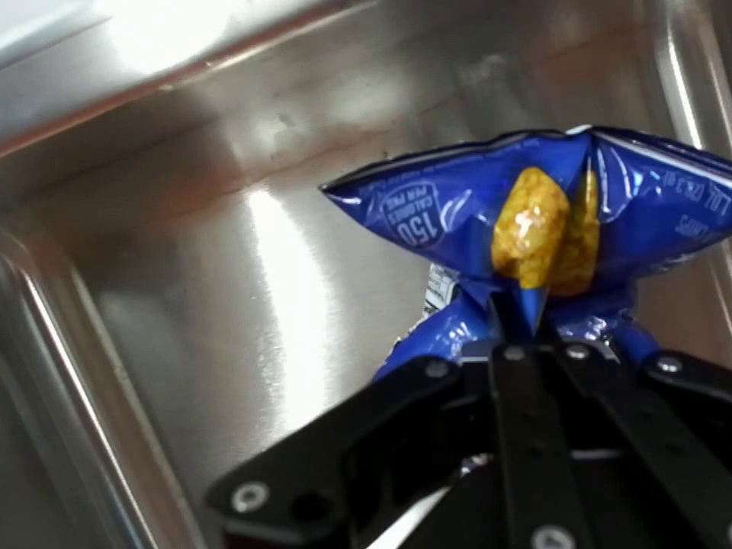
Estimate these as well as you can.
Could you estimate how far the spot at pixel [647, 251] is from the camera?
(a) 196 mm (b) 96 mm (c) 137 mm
c
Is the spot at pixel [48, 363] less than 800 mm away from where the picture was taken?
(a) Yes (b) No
a
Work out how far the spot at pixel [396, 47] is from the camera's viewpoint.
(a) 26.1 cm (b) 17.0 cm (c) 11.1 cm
a
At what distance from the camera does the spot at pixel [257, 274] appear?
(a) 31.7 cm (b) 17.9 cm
a
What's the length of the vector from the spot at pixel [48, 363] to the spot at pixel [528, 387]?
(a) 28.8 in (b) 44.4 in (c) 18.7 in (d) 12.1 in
d
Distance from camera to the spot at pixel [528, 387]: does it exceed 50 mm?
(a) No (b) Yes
b
